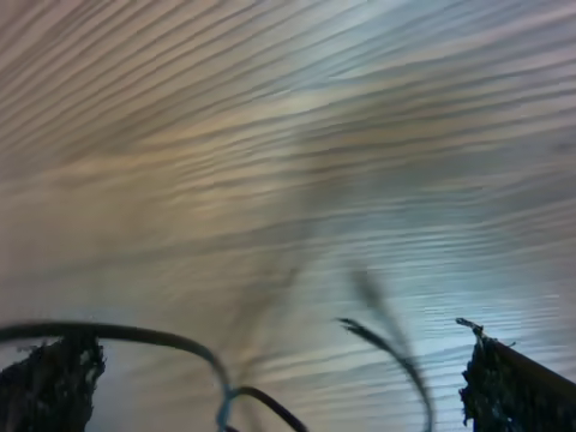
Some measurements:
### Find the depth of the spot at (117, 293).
302 millimeters or so.

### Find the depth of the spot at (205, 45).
213 millimeters or so.

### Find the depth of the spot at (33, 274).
322 millimeters or so.

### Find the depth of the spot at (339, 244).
233 millimeters or so.

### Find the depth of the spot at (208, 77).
220 millimeters or so.

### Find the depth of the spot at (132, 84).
235 millimeters or so.

